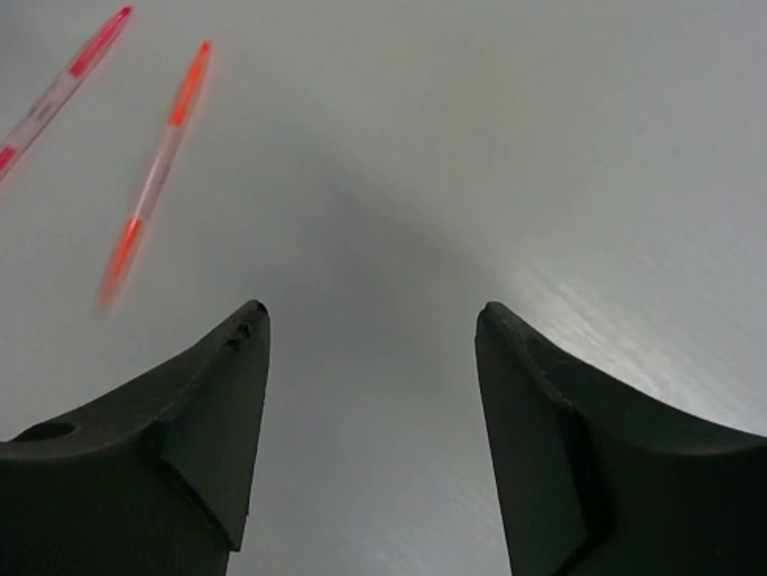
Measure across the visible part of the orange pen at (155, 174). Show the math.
True span ~ 13.9 cm
Opposite edges: (103, 306), (209, 42)
Span in the image = sqrt((209 - 103)**2 + (306 - 42)**2) = 284 px
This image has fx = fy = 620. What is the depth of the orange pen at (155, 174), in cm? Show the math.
Distance = focal length * true span / span in the image = 620 * 13.9 / 284 = 30.3 cm
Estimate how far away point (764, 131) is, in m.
0.258
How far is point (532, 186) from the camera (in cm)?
27.1
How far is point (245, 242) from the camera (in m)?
0.289
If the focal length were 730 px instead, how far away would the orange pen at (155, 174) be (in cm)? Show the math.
Distance = focal length * true span / span in the image = 730 * 13.9 / 284 = 35.7 cm
